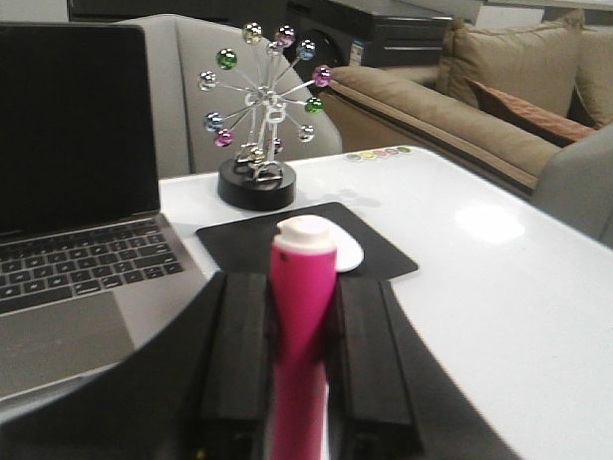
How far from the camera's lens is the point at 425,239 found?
61.3 cm

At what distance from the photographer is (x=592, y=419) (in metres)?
0.409

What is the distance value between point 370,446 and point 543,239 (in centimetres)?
64.9

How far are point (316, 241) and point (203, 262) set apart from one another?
0.426m

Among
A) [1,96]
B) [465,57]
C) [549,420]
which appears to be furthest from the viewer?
[465,57]

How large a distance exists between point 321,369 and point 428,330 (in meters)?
0.381

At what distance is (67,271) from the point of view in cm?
45.9

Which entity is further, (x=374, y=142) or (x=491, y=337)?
(x=374, y=142)

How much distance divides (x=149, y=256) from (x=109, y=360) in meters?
0.134

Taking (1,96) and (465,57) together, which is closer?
(1,96)

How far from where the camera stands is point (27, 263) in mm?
461

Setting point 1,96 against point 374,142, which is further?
point 374,142

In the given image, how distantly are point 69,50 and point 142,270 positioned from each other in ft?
0.722

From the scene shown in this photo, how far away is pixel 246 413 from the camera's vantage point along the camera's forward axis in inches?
3.01

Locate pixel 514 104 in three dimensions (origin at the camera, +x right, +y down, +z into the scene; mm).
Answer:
(572, -345, 1340)

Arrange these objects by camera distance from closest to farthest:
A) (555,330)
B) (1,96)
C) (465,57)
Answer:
(1,96)
(555,330)
(465,57)

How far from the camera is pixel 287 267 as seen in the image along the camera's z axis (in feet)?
0.349

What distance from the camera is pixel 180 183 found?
65.4 cm

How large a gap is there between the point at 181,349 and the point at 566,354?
47.7 centimetres

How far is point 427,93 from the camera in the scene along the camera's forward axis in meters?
1.425

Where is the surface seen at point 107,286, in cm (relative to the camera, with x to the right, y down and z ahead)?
(-18.1, 5.1, 44.9)

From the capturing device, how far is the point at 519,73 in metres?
1.730

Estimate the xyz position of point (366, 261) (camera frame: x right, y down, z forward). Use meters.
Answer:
(0.067, 0.036, 0.554)
